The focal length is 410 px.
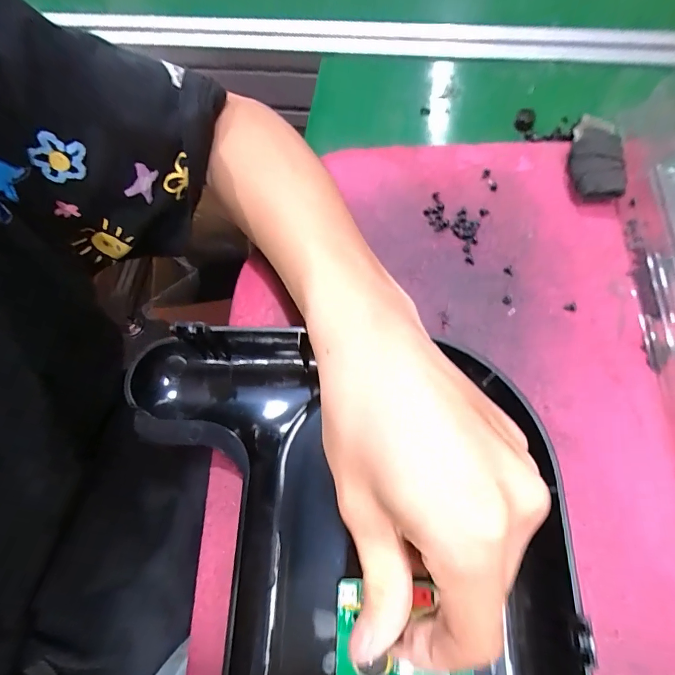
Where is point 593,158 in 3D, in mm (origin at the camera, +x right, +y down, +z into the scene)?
(163, -114, 259)

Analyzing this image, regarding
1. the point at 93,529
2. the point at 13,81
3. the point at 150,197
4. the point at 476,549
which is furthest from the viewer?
the point at 93,529

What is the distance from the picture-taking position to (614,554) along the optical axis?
20.1 cm

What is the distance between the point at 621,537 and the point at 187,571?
0.329 meters

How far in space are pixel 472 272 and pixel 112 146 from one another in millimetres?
226

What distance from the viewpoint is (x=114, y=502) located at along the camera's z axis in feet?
1.146

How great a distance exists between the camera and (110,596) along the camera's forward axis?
0.333m

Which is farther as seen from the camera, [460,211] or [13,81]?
[460,211]

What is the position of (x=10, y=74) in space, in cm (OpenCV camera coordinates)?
(-15.2, -12.2, 19.0)

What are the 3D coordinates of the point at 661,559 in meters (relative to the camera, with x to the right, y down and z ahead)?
(0.158, 0.108, 0.198)

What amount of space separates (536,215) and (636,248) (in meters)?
0.063

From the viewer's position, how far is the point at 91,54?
218 mm

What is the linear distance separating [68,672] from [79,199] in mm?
339

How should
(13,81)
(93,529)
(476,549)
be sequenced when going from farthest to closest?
(93,529) → (13,81) → (476,549)

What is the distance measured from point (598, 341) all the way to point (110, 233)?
1.045ft

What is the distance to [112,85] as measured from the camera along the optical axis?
8.76 inches

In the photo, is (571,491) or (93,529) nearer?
(571,491)

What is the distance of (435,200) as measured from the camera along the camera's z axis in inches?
10.91

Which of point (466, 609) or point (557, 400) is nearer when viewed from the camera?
point (466, 609)

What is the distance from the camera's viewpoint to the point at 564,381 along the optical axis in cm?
23.0

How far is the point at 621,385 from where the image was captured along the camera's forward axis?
0.229 metres

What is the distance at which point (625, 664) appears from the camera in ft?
0.600

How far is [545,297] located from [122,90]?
273 millimetres
